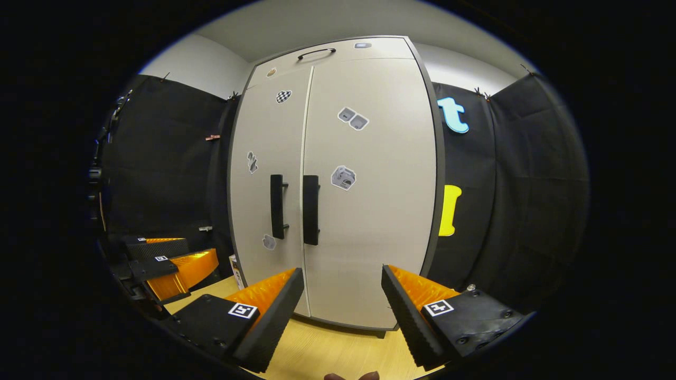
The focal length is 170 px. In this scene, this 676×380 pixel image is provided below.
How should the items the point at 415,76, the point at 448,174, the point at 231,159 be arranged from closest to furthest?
1. the point at 415,76
2. the point at 231,159
3. the point at 448,174

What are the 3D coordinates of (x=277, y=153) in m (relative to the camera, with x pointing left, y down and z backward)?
(0.125, -0.094, -0.320)

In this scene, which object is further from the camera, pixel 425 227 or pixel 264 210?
pixel 264 210

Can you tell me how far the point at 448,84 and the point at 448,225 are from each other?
1.01 metres

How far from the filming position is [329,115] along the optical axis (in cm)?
28.8

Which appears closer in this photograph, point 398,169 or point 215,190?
point 398,169

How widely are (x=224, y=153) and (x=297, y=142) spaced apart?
0.88 metres

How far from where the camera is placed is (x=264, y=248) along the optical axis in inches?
13.65

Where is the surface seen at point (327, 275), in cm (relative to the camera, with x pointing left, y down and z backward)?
(2.3, 18.9, -31.0)

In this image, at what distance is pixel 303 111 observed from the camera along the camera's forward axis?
0.30 meters

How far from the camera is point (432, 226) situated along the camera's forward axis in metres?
0.26

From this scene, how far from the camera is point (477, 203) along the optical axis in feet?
2.27

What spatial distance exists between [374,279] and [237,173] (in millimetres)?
409

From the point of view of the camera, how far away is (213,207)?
0.86 metres

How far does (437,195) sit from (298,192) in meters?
0.25

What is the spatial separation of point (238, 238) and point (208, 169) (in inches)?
32.30

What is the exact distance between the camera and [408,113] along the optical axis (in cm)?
25.5

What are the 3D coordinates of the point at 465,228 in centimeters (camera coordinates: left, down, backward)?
(-69.3, 21.1, -71.5)

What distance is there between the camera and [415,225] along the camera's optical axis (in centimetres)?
26.5

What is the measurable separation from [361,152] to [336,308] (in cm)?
39.4

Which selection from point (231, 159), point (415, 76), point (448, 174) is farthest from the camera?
point (448, 174)

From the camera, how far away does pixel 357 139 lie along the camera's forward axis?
0.28 m
